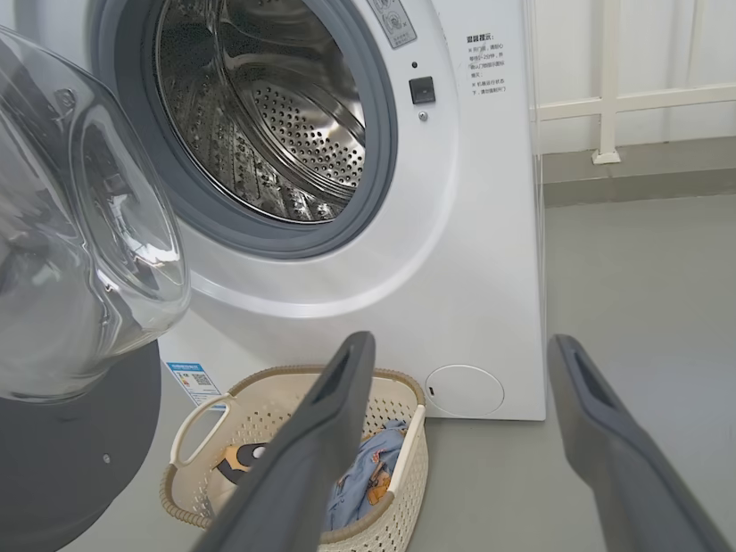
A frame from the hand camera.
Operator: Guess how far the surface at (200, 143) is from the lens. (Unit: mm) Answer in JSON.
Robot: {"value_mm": 656}
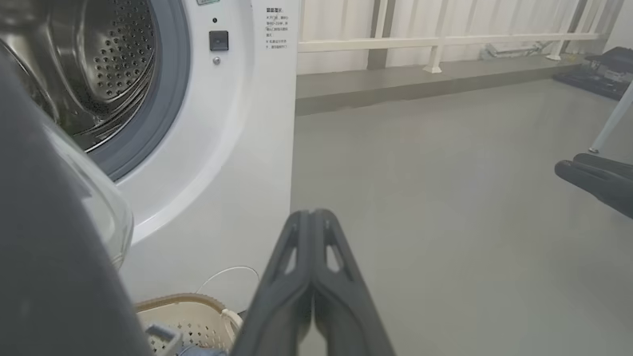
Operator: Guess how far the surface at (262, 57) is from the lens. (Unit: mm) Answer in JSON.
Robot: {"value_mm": 445}
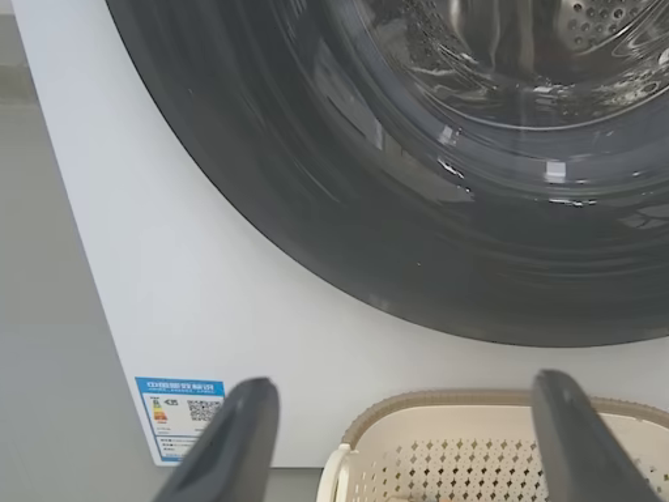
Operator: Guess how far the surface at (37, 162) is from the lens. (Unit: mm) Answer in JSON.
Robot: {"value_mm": 1014}
